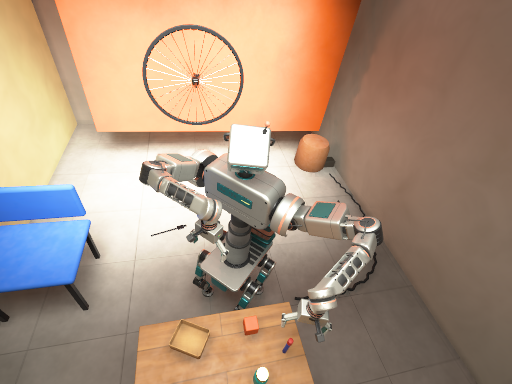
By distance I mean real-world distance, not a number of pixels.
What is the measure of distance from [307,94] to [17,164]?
294.6 cm

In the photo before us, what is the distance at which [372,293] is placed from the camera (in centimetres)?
236.8

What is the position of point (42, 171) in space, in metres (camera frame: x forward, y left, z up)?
(2.724, 2.176, 0.209)

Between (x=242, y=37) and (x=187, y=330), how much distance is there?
252.1cm

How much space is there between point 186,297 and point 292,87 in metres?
2.42

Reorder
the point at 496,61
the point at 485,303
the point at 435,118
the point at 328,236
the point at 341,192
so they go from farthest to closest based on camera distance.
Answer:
the point at 341,192 > the point at 435,118 > the point at 485,303 > the point at 496,61 > the point at 328,236

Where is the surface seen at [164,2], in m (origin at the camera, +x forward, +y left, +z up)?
(2.258, 0.773, 1.601)

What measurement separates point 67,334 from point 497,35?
3466 mm

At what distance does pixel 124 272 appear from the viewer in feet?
7.29

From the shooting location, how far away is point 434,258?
2237 millimetres

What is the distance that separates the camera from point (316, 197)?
3.19 metres

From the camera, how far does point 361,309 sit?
224.8cm

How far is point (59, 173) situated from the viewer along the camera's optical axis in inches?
116.05

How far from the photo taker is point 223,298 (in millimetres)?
2169

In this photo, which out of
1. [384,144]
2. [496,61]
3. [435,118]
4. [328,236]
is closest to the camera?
[328,236]

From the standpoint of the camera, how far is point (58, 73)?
320.0 centimetres

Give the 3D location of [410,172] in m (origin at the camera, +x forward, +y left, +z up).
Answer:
(2.429, -1.404, 0.177)

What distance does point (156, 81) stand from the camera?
2682mm

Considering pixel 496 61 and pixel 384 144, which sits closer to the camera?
pixel 496 61

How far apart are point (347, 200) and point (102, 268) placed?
263.5 centimetres

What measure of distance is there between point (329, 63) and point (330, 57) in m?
0.06

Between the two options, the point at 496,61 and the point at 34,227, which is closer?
the point at 496,61

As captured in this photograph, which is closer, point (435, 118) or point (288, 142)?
point (435, 118)
